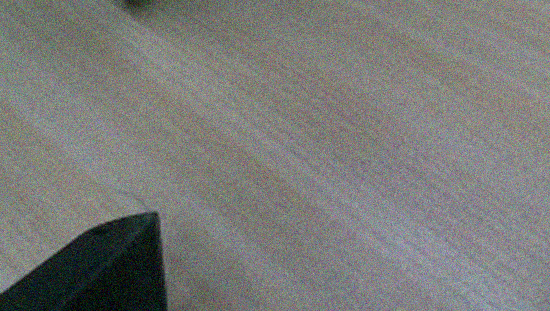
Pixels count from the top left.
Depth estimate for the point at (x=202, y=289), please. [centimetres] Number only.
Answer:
10.3
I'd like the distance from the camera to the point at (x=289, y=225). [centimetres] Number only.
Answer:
10.8
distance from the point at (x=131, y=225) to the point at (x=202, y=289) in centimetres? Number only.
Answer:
2.9
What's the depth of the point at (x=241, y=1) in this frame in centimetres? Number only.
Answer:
14.6
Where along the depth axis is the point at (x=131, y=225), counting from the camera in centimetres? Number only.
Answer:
8.0
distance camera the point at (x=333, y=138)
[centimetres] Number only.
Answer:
11.8
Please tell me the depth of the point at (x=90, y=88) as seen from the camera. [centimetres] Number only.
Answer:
13.5
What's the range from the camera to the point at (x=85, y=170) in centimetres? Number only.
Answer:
12.2
